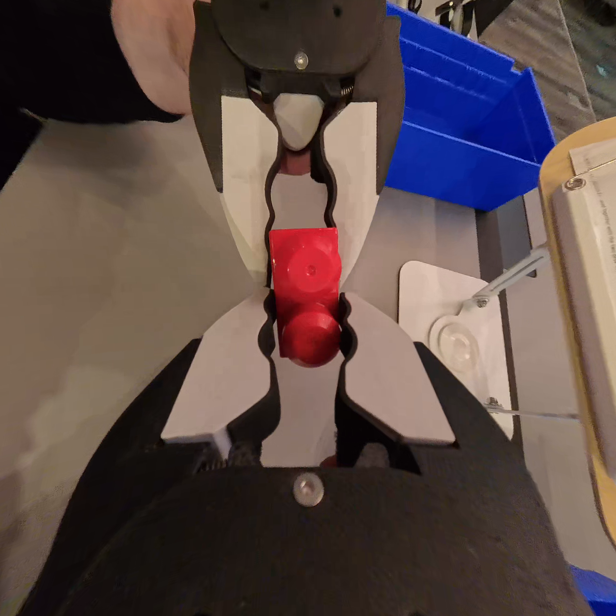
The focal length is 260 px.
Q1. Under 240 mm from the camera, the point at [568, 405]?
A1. no

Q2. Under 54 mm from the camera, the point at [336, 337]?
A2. no

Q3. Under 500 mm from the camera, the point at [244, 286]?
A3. yes

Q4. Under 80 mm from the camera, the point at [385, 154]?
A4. no

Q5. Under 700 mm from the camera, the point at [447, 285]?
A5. yes

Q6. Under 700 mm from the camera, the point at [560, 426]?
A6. yes

